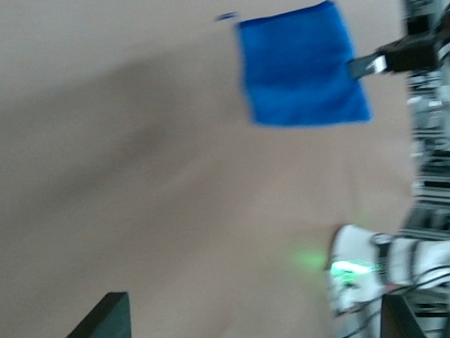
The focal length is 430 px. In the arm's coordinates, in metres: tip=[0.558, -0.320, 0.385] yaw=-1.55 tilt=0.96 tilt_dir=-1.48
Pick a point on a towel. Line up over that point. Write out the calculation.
Towel: pixel (302, 79)
Going straight down, the gripper lands: left of the picture
Gap right in the picture ≈ 0.294 m
Gap up in the picture ≈ 0.142 m
Picture right, in the arm's axes = (cos(yaw), sin(yaw)) = (cos(-1.55), sin(-1.55)) = (0.021, -1.000)
Picture up, in the arm's axes = (-sin(yaw), cos(yaw)) = (1.000, 0.021)
Move = gap right * picture right + gap up * picture up = 0.294 * (0.021, -1.000) + 0.142 * (1.000, 0.021) = (0.148, -0.291) m
New position = tip + move = (0.558, -0.320) + (0.148, -0.291) = (0.706, -0.611) m
Length of the move = sqrt(0.148^2 + (-0.291)^2) = 0.326 m
Lined up before the move (within 0.02 m)? 0.326 >= 0.02, so no
